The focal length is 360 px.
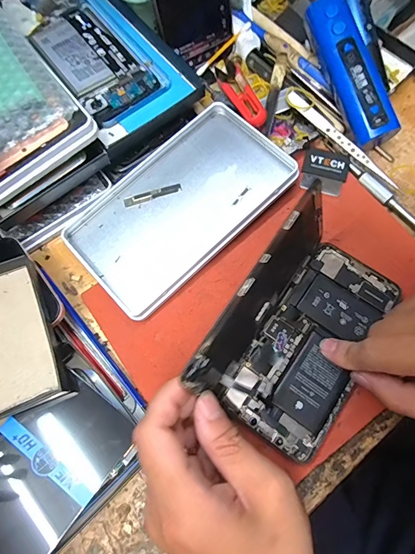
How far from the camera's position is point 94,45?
0.306 metres

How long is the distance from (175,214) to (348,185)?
0.157m

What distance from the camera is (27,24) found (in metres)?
0.306

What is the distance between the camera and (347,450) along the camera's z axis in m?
0.256

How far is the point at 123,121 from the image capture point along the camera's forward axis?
30.3 cm

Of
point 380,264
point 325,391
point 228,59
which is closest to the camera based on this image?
point 325,391

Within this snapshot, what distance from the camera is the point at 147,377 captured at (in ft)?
0.877

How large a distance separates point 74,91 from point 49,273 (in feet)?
0.492

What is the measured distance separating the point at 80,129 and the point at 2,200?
76 millimetres

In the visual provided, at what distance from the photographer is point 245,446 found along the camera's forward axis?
20.7cm

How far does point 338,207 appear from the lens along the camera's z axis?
316 millimetres

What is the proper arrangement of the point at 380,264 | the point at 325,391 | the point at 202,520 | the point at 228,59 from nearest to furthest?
the point at 202,520 → the point at 325,391 → the point at 380,264 → the point at 228,59

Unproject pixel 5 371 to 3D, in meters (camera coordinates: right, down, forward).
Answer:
(-0.132, 0.062, 0.235)

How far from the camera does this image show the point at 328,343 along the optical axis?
26.5 cm

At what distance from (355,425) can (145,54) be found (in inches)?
13.64

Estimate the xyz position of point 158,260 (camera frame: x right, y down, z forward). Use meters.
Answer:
(-0.040, -0.013, 0.294)

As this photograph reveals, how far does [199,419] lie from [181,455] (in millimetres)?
29

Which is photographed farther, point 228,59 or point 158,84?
point 228,59

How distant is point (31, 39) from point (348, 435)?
1.316 ft

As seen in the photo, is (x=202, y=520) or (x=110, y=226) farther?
(x=110, y=226)

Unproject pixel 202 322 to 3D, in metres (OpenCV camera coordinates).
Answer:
(-0.004, 0.035, 0.281)

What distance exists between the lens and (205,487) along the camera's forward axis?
0.587 feet
